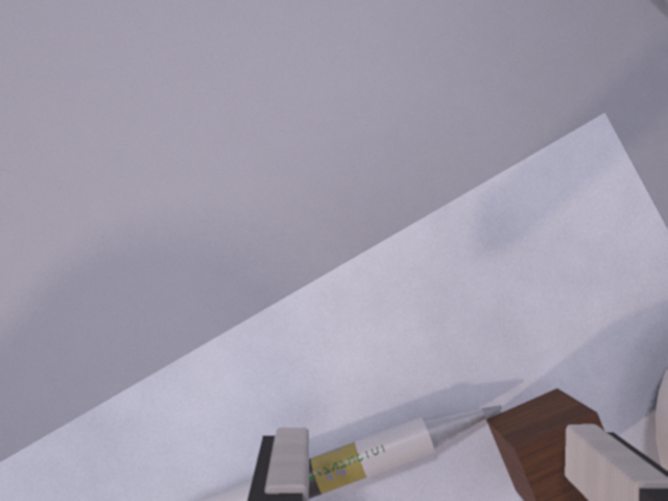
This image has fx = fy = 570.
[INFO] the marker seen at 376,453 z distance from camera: 7.4 in
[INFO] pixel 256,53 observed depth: 7.6 in
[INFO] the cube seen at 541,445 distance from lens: 6.9 in
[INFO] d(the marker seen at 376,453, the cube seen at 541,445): 2.0 in
